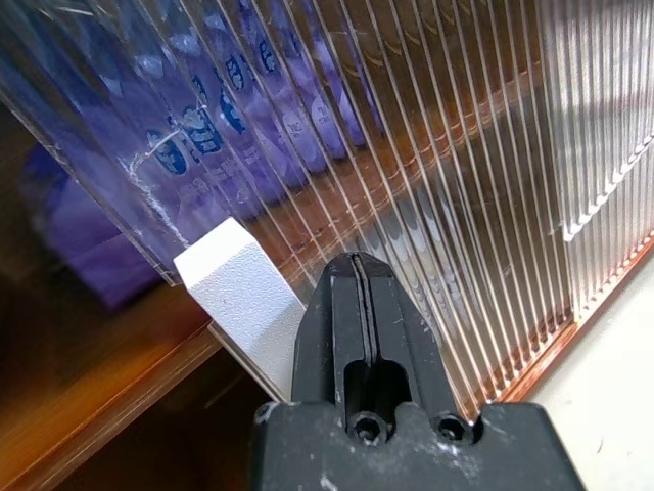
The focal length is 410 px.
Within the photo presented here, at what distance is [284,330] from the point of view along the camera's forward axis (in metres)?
0.097

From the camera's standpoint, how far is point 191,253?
102 millimetres

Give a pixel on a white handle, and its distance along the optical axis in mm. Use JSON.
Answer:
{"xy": [246, 301], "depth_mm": 91}

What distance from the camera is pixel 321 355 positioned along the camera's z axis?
2.86 inches

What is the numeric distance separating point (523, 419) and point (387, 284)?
37 millimetres

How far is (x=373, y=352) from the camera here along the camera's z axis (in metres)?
0.072

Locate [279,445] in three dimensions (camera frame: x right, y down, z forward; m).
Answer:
(-0.007, 0.027, 0.056)

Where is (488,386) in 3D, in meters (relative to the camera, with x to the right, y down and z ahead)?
(0.116, 0.099, 0.289)

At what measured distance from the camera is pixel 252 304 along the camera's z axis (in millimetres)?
92

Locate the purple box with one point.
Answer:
(216, 114)

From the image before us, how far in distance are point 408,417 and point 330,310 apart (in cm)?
3.0

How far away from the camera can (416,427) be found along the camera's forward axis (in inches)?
2.34

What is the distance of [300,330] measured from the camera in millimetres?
83

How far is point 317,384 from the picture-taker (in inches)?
2.63

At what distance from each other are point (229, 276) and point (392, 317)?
37mm

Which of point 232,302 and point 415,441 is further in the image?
point 232,302

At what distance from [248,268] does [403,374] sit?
0.041m

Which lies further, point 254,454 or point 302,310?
point 302,310
